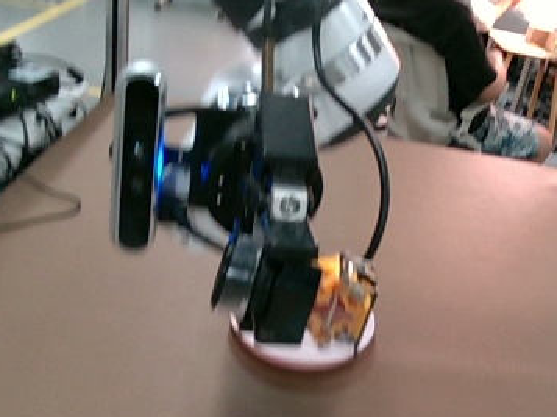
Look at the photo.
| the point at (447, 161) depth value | 1366 mm |
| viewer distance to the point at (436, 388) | 701 mm |
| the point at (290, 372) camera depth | 701 mm |
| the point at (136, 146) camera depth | 427 mm |
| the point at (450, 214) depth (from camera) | 1122 mm |
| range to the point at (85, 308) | 762 mm |
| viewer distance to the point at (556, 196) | 1276 mm |
